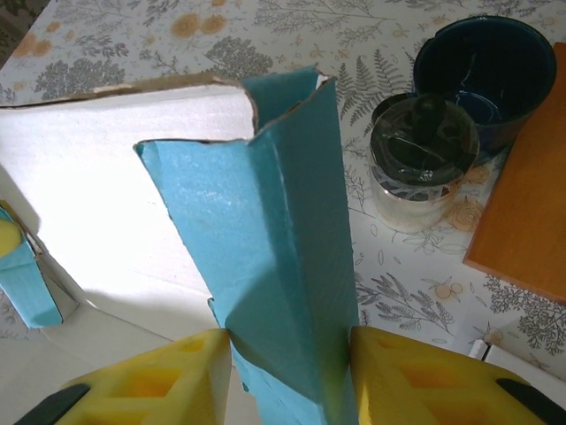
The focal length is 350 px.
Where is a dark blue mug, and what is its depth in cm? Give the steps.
Position in the image: (490, 64)
Endpoints: (420, 50), (522, 125)
Size in the image = √((522 - 420)² + (125 - 50)²) = 127 px
Real size ≈ 8.8 cm
Distance = focal length × real size / size in the image = 350 × 8.8 / 127 = 24.3 cm
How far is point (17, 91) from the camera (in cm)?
49.5
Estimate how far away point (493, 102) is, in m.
0.30
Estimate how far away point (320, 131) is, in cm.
6.9
